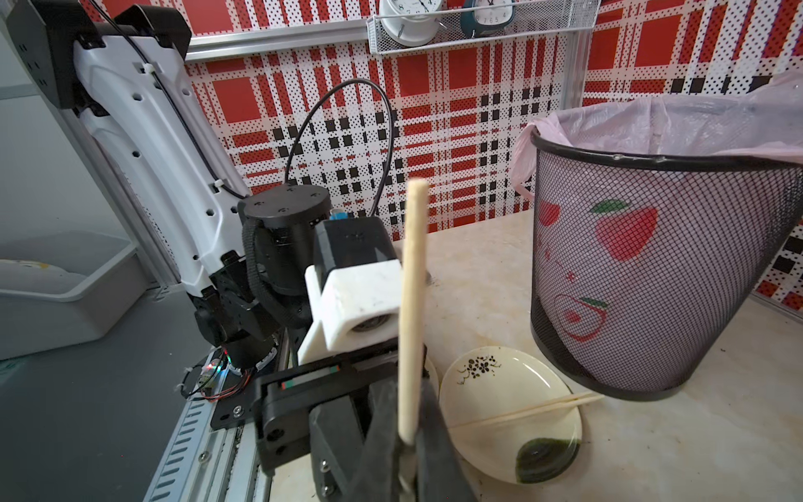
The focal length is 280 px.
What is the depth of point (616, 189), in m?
0.236
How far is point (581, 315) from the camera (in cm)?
31.5
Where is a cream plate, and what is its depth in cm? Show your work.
Position in the image: (500, 391)
Edges: (482, 472), (538, 360)
Apparent span = √((538 - 482)² + (472 - 360)²) = 125 px
True span ≈ 15.0 cm
Distance = focal length × true span / apparent span = 280 × 15.0 / 125 = 33.6 cm
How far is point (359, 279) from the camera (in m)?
0.111
